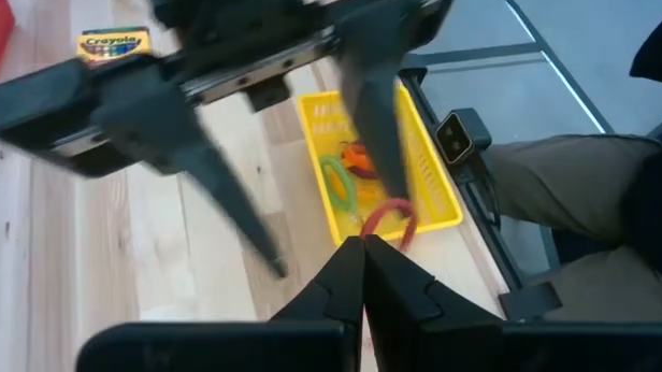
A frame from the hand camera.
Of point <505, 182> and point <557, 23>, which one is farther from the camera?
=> Point <557, 23>.
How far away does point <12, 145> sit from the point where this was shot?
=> Approximately 115 mm.
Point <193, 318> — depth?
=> Approximately 279 mm.
